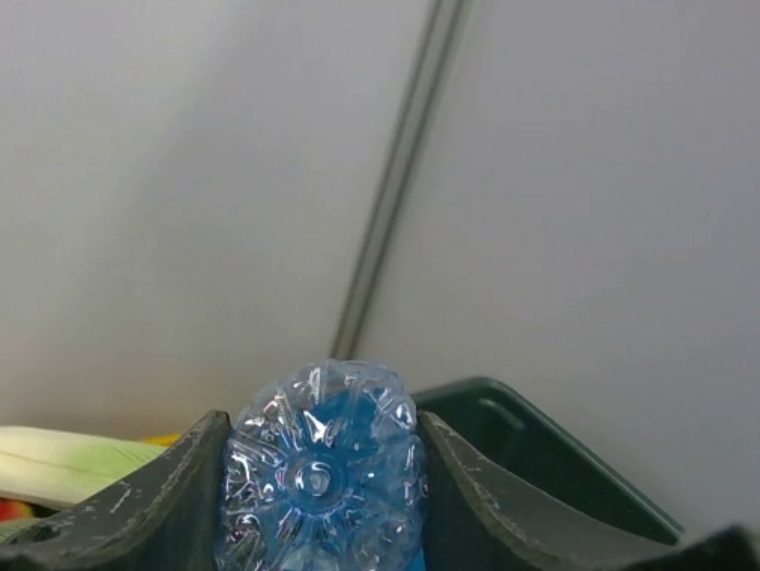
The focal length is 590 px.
distance from camera to the crushed blue-labelled bottle?
Answer: ~12.9 centimeters
